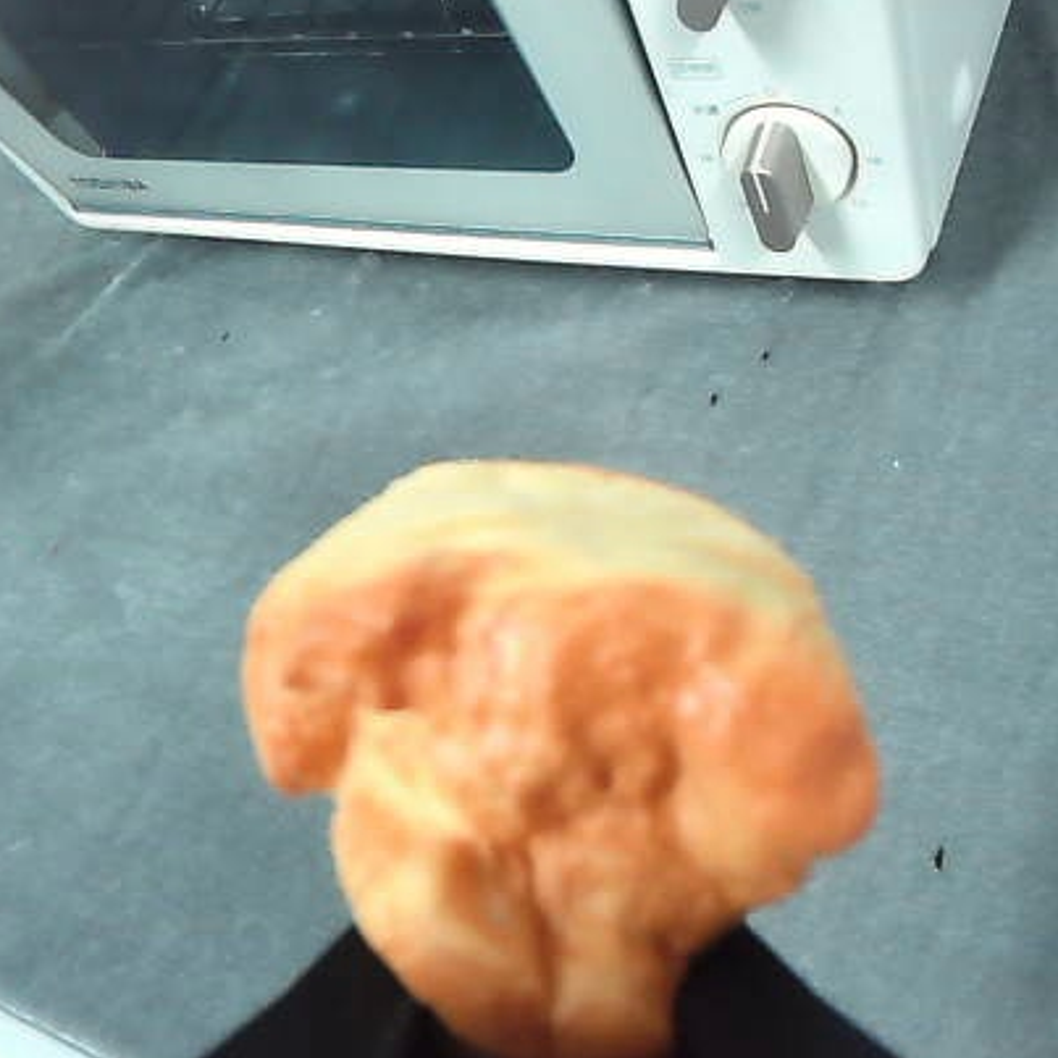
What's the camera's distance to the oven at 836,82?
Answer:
0.294 m
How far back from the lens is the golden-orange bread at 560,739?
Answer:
0.081 m
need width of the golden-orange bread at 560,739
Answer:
0.045 m
